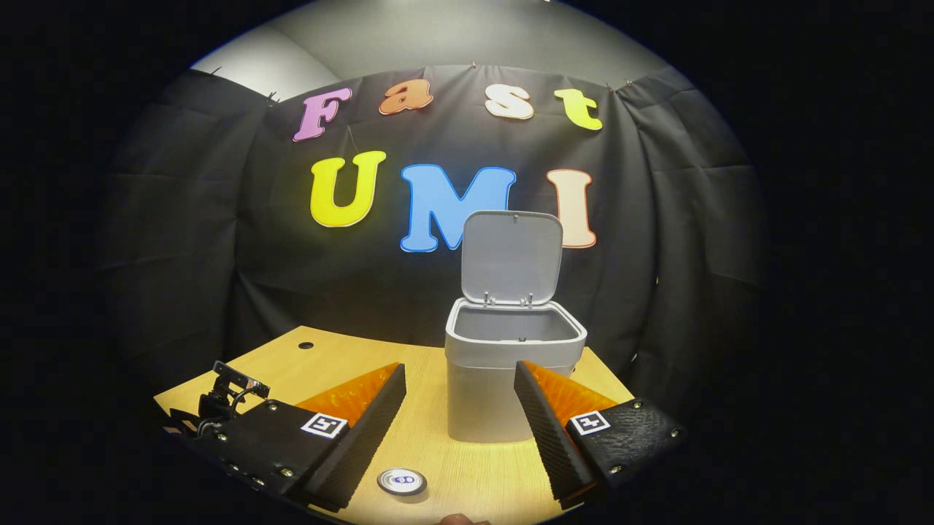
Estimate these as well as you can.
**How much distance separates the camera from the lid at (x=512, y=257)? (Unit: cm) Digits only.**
43.5

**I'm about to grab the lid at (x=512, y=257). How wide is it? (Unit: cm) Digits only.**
19.6

